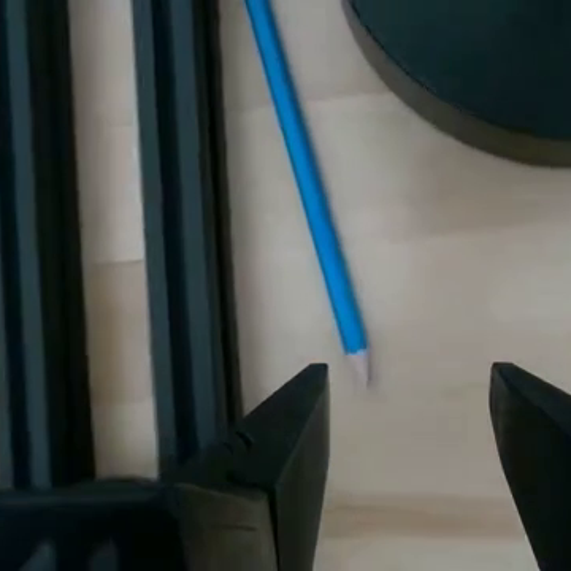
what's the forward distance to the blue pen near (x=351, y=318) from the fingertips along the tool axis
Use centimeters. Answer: around 5.2 centimeters
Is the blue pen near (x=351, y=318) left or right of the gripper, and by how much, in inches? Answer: left: 0.6 inches
